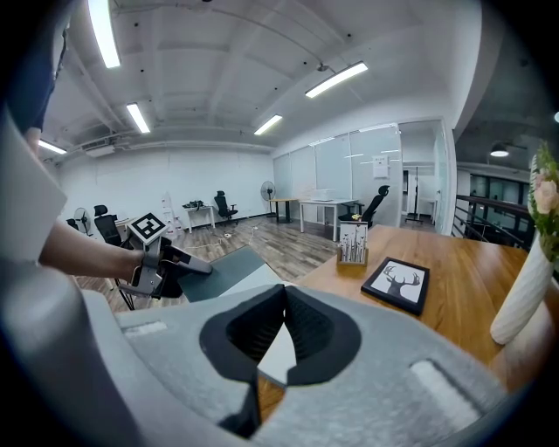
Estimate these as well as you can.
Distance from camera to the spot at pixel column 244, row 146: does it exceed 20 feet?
no

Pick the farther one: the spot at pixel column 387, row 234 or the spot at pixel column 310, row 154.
The spot at pixel column 310, row 154, it's more distant.

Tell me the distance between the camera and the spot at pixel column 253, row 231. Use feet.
The depth is 11.6 feet.

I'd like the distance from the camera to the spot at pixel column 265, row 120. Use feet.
Roughly 12.7 feet from the viewpoint.

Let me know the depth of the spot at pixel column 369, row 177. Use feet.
Looks like 8.6 feet.

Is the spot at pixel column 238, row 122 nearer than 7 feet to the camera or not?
no

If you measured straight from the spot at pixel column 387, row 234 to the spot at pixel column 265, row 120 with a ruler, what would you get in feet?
That's roughly 16.2 feet.

